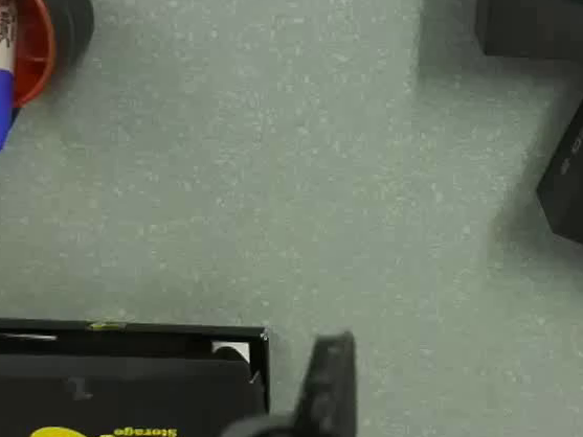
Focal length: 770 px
How far does the spot at (x=206, y=391) lie from the point of view of this shot (centimeters)? Answer in a sentence. -> The camera sees the spot at (x=206, y=391) at a depth of 55.1 cm.
Camera distance of the spot at (x=69, y=308) (centimeters)? Answer in a sentence. -> The camera's distance to the spot at (x=69, y=308) comes out to 62.3 cm.
Distance of the spot at (x=116, y=104) from the lens (centimeters)? Tell me briefly. -> The depth at the spot at (x=116, y=104) is 55.4 cm.
What distance separates the spot at (x=346, y=304) from the camera (centimeters)? Answer in a sentence. -> The range from the camera to the spot at (x=346, y=304) is 58.4 cm.
